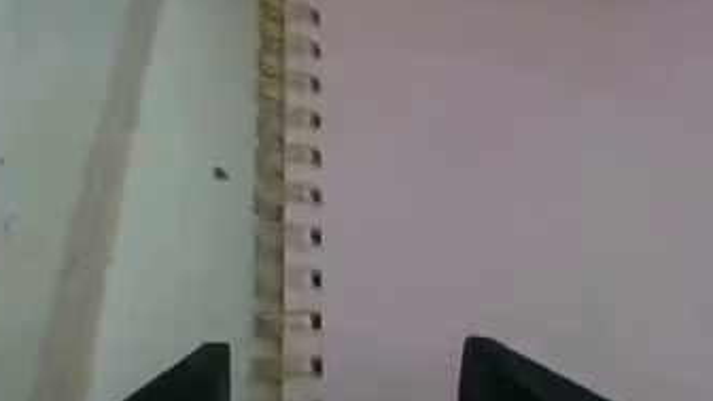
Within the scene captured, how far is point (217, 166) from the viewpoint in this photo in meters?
0.151

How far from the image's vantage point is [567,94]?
17.3 cm

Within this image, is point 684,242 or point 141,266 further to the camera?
point 684,242

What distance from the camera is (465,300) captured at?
0.490ft

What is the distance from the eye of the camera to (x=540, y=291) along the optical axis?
15.3 cm

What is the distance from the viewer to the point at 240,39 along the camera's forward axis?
163 millimetres

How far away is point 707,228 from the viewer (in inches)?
6.54

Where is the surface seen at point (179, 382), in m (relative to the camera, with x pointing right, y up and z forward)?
(-0.023, -0.023, 0.084)

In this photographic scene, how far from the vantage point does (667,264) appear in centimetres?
16.1

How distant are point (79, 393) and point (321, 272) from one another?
0.180ft

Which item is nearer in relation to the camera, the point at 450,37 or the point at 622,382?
the point at 622,382

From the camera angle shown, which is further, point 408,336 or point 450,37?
point 450,37

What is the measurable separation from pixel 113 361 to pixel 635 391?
109 millimetres

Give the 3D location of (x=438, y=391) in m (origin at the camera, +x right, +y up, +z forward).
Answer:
(0.016, -0.039, 0.141)

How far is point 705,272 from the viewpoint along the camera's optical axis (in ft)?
0.531

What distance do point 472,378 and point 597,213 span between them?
7.5 centimetres

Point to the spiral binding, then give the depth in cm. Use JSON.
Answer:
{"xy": [281, 391], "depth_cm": 13.5}

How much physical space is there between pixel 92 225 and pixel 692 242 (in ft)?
0.439
